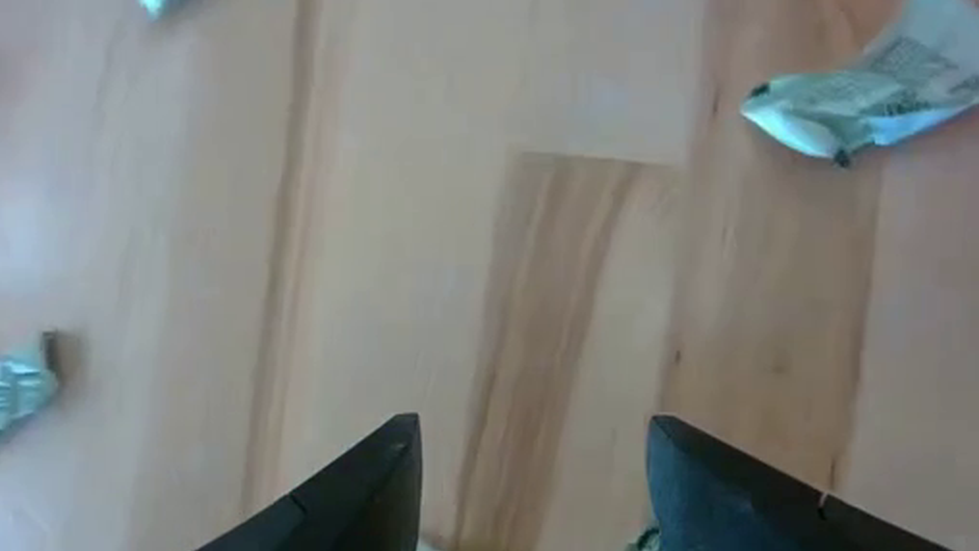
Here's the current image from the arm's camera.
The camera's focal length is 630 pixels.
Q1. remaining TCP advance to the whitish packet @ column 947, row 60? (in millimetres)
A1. 50 mm.

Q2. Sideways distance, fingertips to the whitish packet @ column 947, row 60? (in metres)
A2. Right 0.091 m.

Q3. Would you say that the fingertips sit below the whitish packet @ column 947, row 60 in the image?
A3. Yes.

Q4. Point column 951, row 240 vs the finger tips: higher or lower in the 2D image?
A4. Higher.

